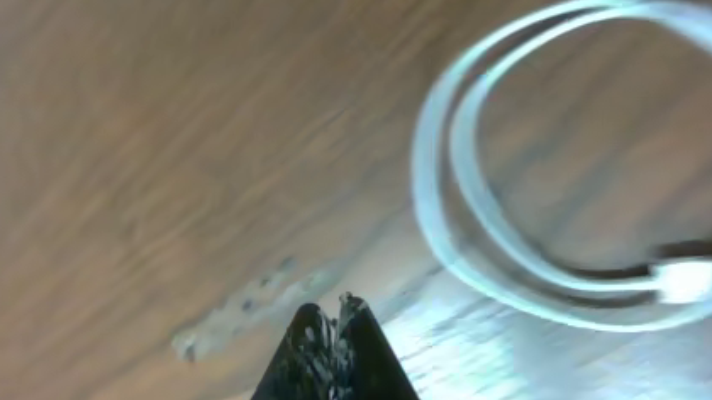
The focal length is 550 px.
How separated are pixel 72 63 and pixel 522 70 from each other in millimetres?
173

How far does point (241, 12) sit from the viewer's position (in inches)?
7.54

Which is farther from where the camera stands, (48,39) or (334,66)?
(48,39)

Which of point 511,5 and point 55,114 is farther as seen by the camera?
point 55,114

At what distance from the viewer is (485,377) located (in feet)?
0.698

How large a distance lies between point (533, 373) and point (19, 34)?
24.2 cm

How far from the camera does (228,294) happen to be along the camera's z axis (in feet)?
0.749

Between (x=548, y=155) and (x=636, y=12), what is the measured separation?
0.163ft

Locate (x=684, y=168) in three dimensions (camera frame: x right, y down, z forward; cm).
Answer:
(10.2, -1.0, 17.7)

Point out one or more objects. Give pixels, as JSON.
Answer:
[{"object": "coiled white cable", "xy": [441, 180]}]

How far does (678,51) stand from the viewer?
6.60 inches

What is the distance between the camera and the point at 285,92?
0.646ft

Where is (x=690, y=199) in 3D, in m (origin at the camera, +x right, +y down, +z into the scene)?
(0.105, -0.001, 0.179)

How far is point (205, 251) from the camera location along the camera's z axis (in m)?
0.225

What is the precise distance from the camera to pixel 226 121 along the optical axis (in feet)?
0.674

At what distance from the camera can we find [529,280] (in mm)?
198

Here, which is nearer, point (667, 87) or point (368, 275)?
point (667, 87)

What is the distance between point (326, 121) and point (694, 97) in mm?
116
